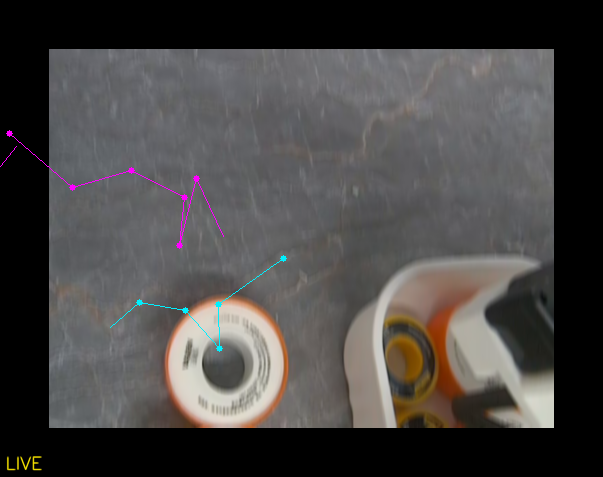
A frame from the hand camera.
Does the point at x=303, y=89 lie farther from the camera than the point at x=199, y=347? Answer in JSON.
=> {"value": true}
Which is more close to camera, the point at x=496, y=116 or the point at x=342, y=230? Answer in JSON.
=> {"value": "point at x=342, y=230"}
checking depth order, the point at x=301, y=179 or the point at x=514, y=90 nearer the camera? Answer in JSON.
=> {"value": "point at x=301, y=179"}
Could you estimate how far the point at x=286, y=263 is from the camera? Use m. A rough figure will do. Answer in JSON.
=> {"value_m": 0.32}
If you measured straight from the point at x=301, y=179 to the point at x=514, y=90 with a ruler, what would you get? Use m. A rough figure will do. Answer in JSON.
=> {"value_m": 0.26}
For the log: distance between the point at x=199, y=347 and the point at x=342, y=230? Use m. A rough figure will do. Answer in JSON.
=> {"value_m": 0.14}
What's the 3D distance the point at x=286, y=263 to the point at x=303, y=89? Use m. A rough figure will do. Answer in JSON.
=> {"value_m": 0.14}
